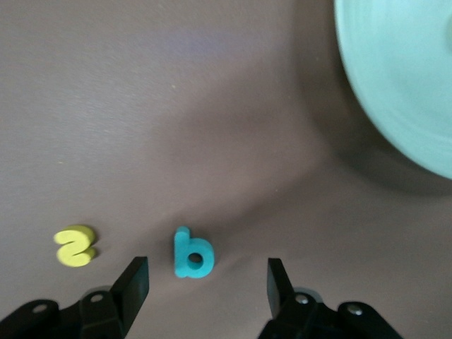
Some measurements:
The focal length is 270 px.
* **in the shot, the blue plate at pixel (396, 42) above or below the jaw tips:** Above.
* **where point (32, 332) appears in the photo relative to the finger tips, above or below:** Below.
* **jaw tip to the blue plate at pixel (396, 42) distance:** 16.5 cm.
